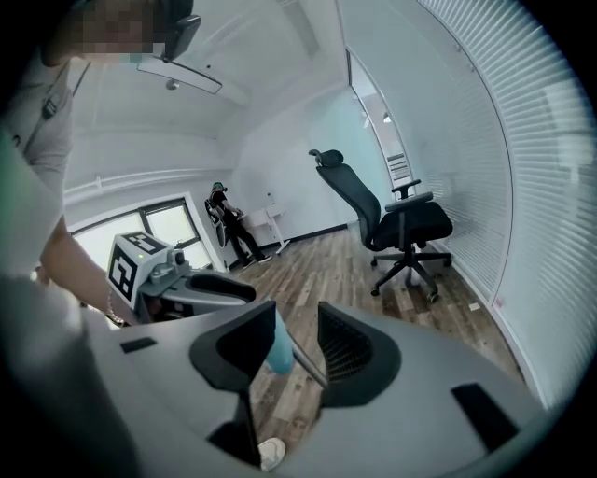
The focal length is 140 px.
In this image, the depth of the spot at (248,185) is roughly 2.9 m.
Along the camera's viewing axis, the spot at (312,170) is 2.4 m out.
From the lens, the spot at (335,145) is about 2.1 m away.
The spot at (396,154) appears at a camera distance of 1.9 m.
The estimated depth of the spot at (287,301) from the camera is 1.3 m.
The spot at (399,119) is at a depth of 0.9 m.
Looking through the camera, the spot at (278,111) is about 2.2 m away.
